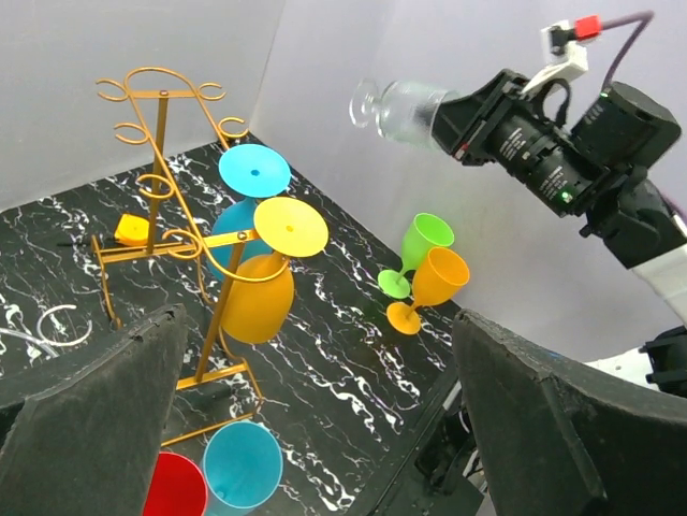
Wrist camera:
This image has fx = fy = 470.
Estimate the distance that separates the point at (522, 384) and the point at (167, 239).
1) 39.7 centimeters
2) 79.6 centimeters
2
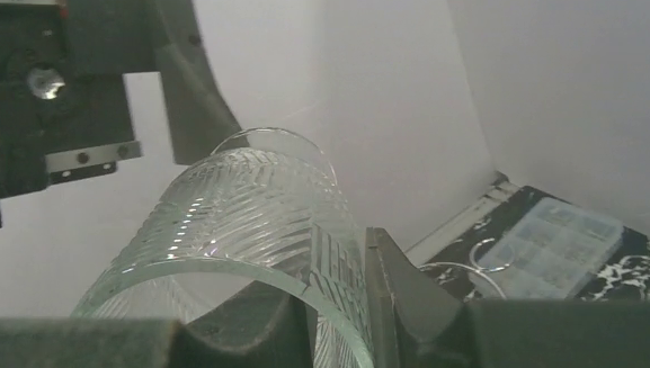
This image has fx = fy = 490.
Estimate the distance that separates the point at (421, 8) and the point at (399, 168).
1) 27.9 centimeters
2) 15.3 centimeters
1
